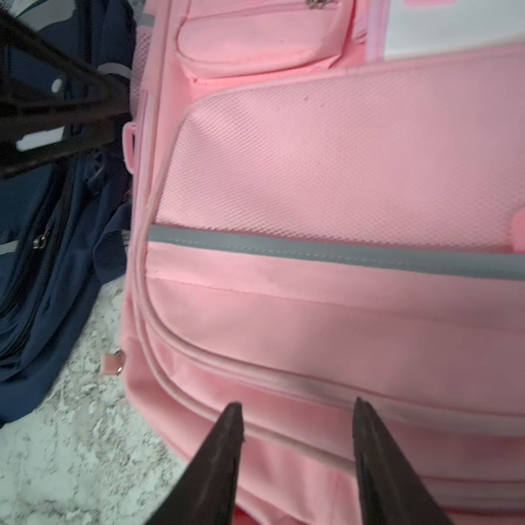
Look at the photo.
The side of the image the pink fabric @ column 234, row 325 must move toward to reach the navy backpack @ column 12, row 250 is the left.
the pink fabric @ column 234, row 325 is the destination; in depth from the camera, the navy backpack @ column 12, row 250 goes closer
